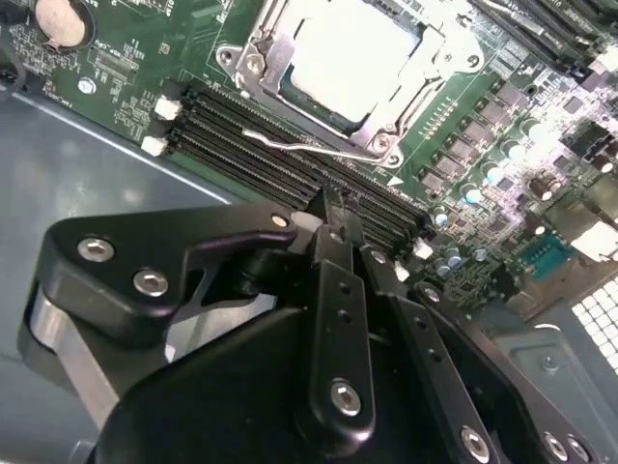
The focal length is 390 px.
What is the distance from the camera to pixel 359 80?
0.167 meters

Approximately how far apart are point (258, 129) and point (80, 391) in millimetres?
144

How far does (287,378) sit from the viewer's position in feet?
0.227

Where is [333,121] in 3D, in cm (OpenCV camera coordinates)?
(1.3, -5.2, 18.5)

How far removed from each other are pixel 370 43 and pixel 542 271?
16.2 cm

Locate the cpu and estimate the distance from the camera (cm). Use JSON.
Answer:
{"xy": [351, 59], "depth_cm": 16.2}

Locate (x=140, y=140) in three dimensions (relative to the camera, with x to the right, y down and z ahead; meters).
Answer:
(-0.085, -0.046, 0.195)

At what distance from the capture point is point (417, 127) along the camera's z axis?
0.607 feet

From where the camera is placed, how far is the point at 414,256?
0.691 feet

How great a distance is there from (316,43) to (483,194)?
0.117 meters

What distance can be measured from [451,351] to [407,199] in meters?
0.119

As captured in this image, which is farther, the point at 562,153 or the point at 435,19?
the point at 562,153

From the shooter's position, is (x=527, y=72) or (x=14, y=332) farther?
(x=14, y=332)

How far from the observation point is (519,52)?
0.164 meters

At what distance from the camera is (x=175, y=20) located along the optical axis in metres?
0.163

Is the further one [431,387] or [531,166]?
[531,166]

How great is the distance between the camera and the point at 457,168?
0.640 ft

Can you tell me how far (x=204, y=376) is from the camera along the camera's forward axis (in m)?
0.062
